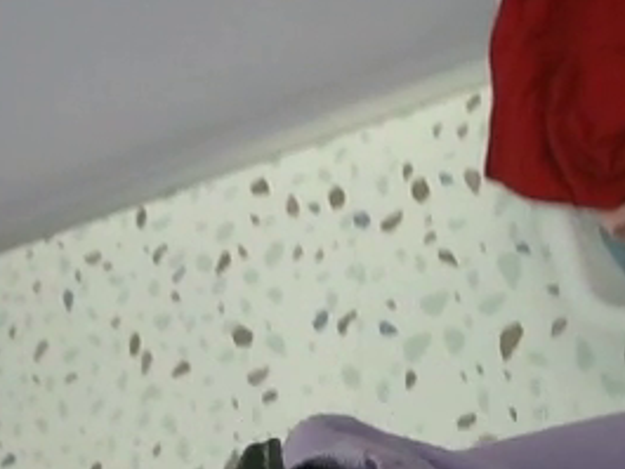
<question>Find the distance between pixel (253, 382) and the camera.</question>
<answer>About 700 millimetres.</answer>
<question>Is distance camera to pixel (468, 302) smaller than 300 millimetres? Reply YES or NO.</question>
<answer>NO.</answer>
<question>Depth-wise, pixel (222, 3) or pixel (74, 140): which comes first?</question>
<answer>Pixel (222, 3).</answer>
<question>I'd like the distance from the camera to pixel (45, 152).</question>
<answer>About 829 millimetres.</answer>
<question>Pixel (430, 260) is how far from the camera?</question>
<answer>About 659 millimetres.</answer>
